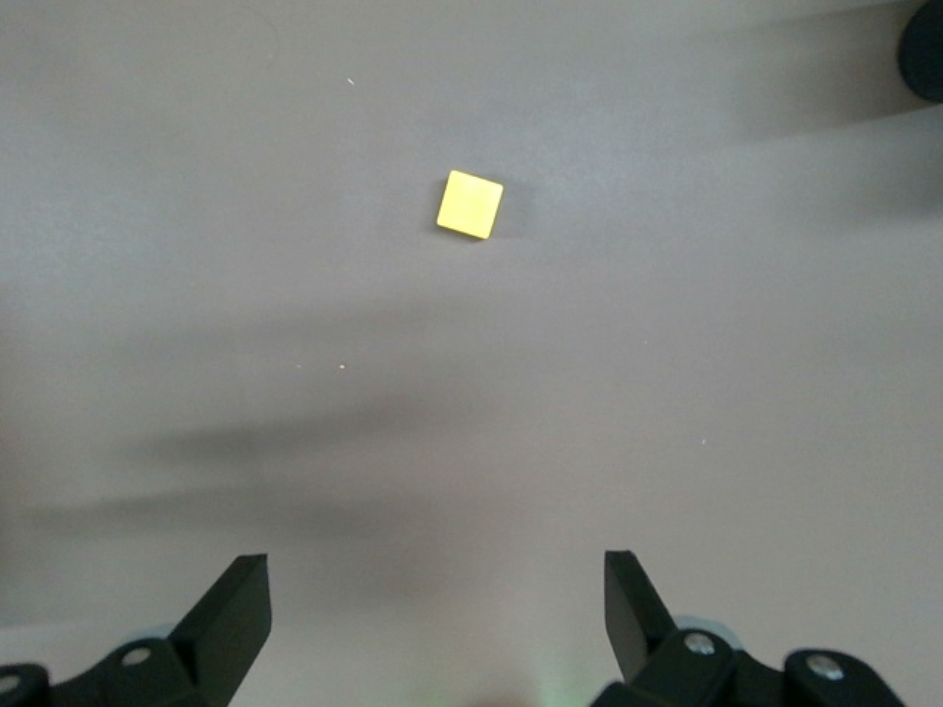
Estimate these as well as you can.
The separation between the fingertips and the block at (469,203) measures 0.40 meters.
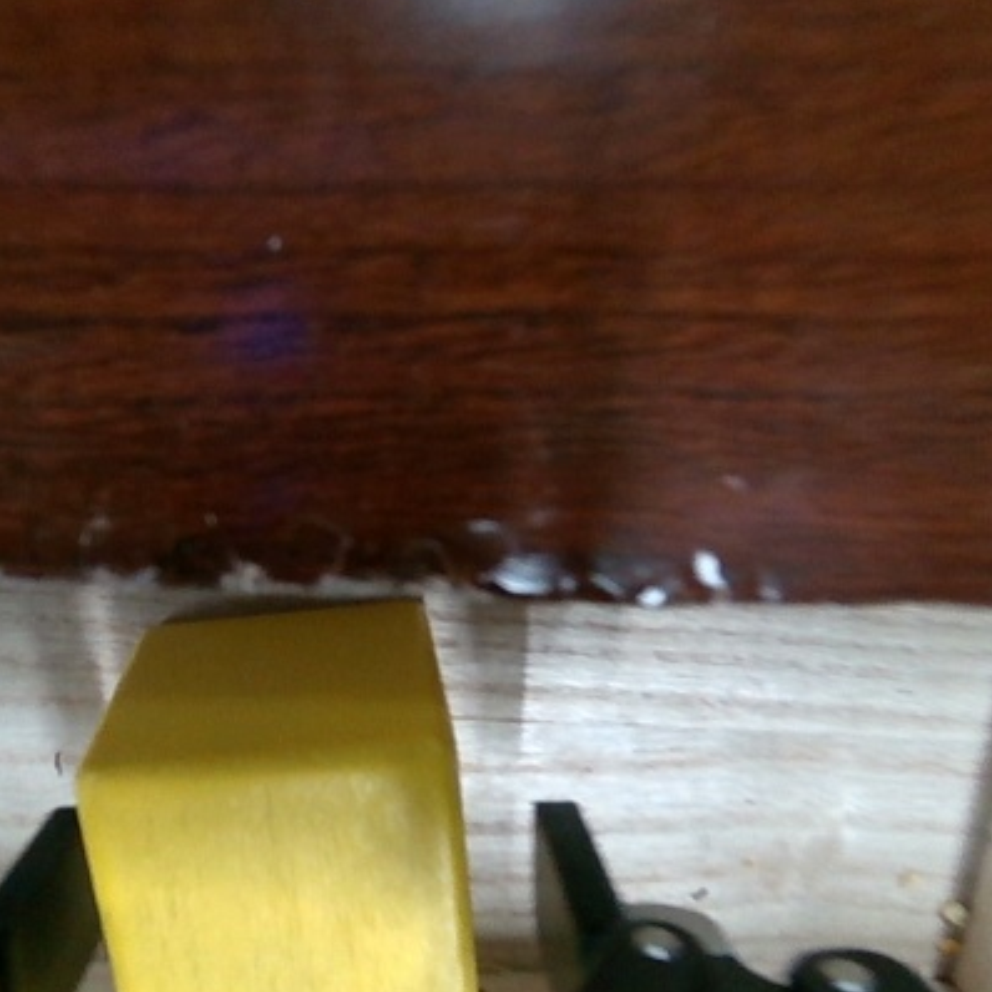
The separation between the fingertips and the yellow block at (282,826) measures 0.05 meters.
